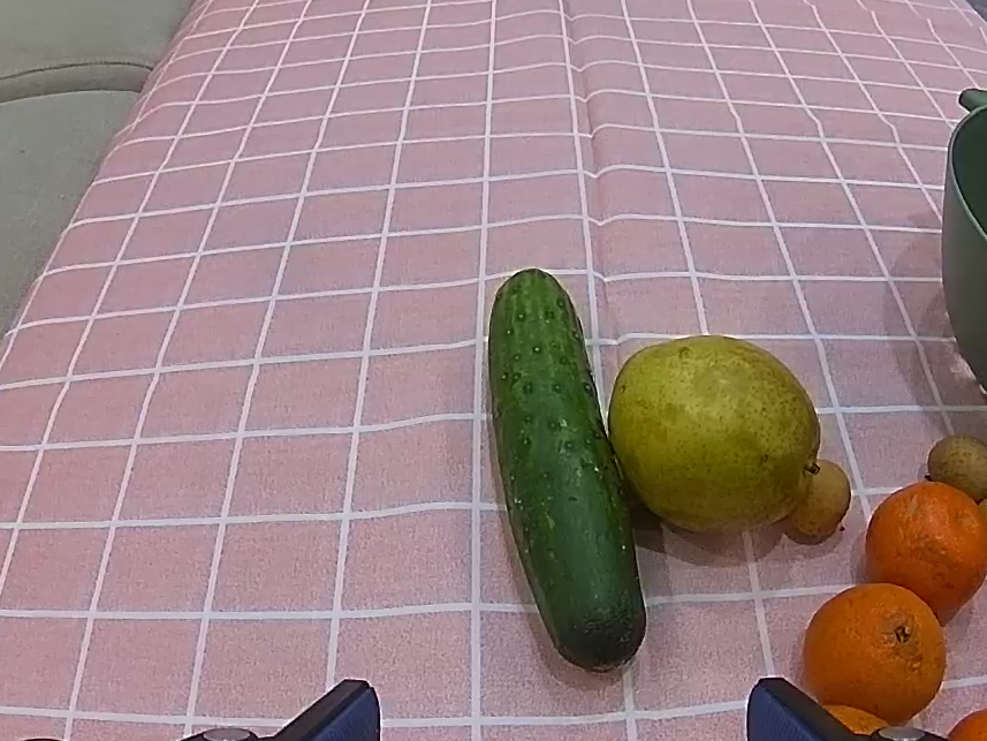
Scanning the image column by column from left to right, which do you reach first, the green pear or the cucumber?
the cucumber
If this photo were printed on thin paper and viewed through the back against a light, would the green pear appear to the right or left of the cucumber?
left
